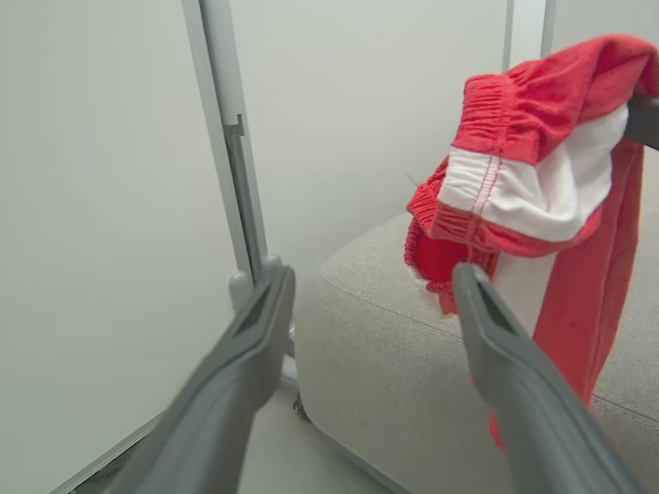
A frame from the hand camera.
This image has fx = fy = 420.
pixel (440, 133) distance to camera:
1.17 m.
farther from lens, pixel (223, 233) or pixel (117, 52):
Pixel (223, 233).
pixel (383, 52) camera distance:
0.91 m.
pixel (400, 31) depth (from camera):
0.94 m.
